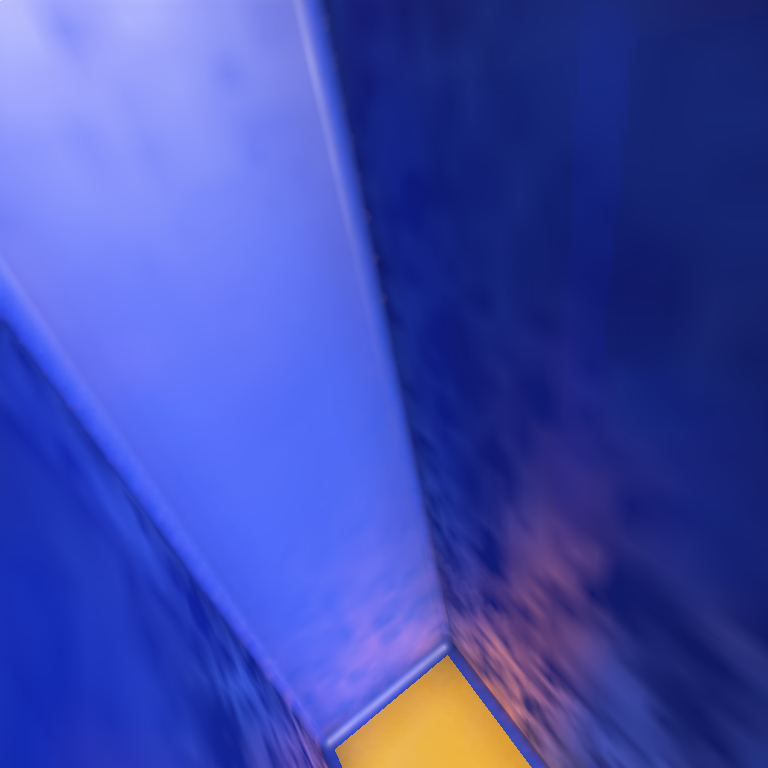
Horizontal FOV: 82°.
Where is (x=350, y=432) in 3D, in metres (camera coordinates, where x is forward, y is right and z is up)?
(0.269, -0.021, -0.030)

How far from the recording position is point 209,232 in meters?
0.185

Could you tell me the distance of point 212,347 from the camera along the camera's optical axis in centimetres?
20.4

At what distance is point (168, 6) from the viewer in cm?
15.0

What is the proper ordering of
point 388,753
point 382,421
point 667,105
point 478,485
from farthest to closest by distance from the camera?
1. point 388,753
2. point 382,421
3. point 478,485
4. point 667,105

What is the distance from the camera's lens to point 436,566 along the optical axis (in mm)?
369

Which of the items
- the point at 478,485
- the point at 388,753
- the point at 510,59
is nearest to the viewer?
the point at 510,59

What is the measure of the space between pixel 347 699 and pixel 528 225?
42.4 cm

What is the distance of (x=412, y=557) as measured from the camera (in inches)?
14.05

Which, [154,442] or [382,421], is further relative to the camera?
[382,421]

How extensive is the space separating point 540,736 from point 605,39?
1.396ft

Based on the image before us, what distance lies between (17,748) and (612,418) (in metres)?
0.152

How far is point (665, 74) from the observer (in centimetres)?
8.7

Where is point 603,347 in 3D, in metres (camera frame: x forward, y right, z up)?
(0.128, 0.064, 0.011)

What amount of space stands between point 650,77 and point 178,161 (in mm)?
157

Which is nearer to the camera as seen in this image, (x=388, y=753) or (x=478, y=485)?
(x=478, y=485)

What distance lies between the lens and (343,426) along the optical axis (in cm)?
26.4

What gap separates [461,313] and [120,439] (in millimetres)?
161

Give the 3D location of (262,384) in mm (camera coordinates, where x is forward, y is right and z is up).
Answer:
(225, -62, 0)

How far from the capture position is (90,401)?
185 mm

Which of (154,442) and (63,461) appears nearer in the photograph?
(63,461)

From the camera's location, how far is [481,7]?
0.114 metres

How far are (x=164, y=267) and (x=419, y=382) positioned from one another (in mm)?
135
